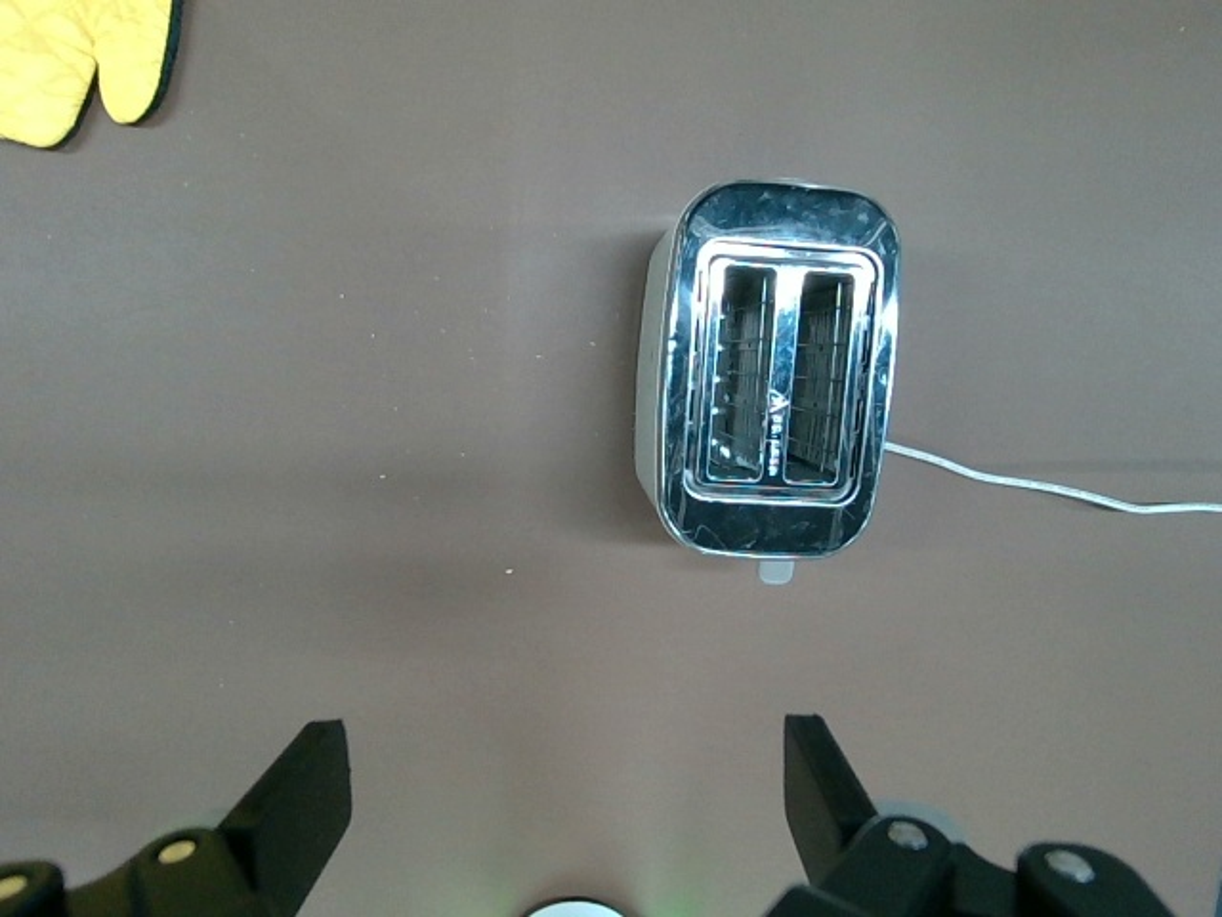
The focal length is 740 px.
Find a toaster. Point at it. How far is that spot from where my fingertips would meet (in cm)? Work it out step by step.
Where the fingertips would meet: at (566, 730), depth ≈ 16.4 cm
Toaster: at (766, 358), depth ≈ 48.6 cm
Forward = object depth - fingertip depth = 48.6 - 16.4 = 32.2 cm
Right of the fingertips ≈ 11.0 cm
Down from the fingertips ≈ -12.8 cm
Total distance = √(forward² + right² + down²) = √(32.2² + 11.0² + (-12.8)²) = 36.4 cm
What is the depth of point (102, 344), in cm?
62.1
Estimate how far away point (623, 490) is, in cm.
66.9
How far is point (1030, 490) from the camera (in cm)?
69.5
